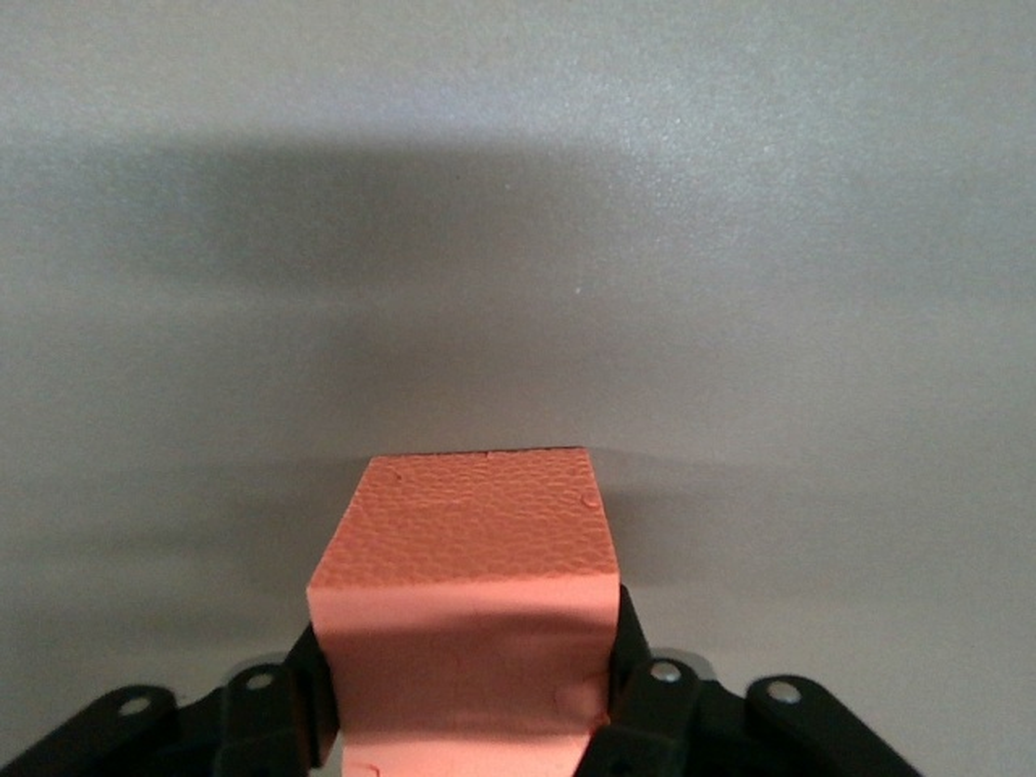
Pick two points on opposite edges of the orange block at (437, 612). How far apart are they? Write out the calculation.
True span ≈ 5.9 cm
Edges: (311, 612), (615, 612)
Span in pixels = 615 - 311 = 304 px
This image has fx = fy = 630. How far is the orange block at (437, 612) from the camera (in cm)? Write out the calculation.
Distance from the camera = focal length · true span / span in pixels = 630 · 5.9 / 304 = 12.2 cm
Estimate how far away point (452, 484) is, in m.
0.155
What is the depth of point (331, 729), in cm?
13.1
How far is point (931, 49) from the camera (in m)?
0.140
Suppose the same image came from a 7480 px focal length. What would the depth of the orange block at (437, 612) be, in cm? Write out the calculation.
Distance from the camera = focal length · true span / span in pixels = 7480 · 5.9 / 304 = 145.2 cm
